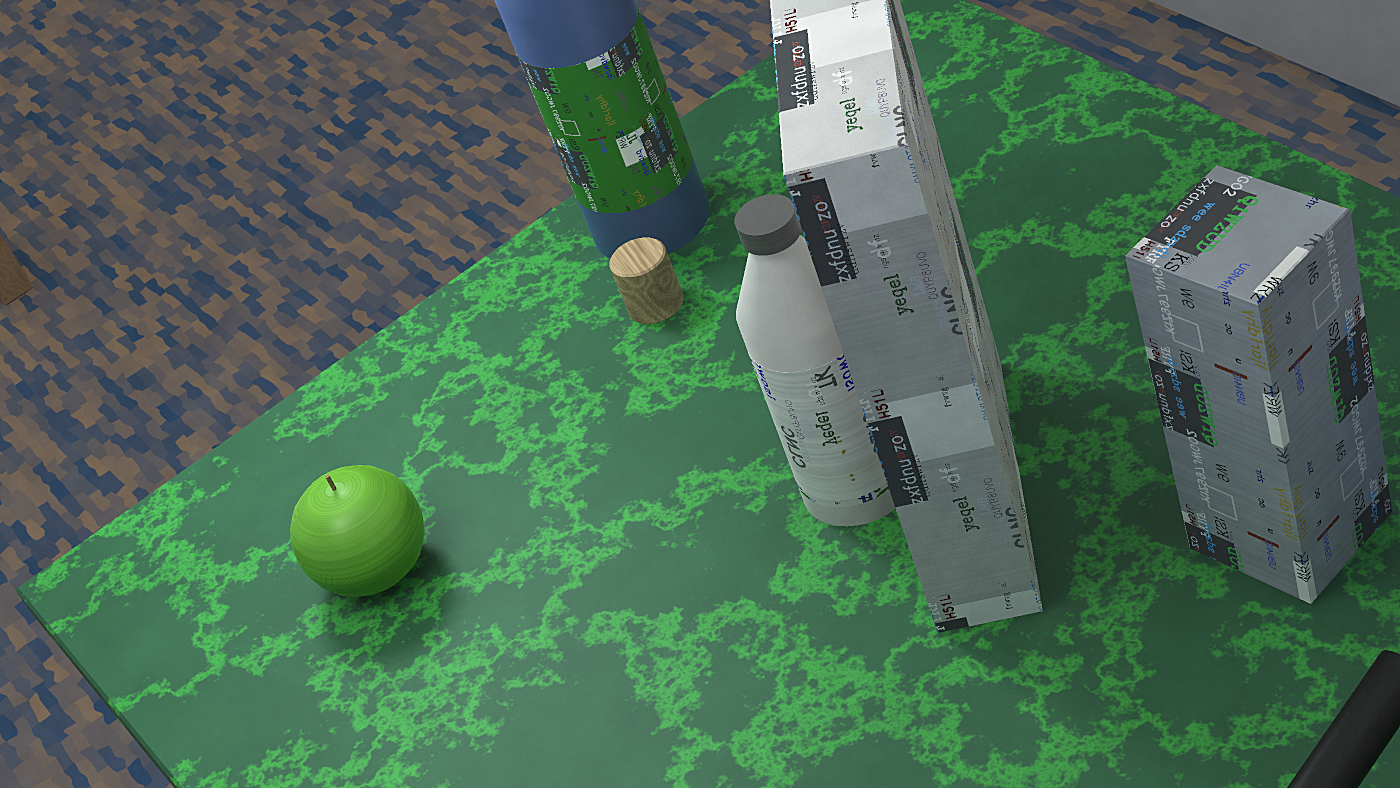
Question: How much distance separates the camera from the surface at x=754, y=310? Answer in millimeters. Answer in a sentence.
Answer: Along the camera's viewing axis, the surface at x=754, y=310 is 1187 mm out.

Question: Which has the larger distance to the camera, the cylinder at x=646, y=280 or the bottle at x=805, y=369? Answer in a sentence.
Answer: Checking the cylinder at x=646, y=280 against the bottle at x=805, y=369, the farther from the camera turns out to be the cylinder.

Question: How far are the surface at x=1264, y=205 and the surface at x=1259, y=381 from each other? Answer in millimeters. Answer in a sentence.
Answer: The estimated distance from the surface at x=1259, y=381 to the surface at x=1264, y=205 is 78 mm.

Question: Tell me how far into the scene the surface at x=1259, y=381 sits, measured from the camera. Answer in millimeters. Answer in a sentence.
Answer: From where the picture was taken, the surface at x=1259, y=381 is about 1056 mm away.

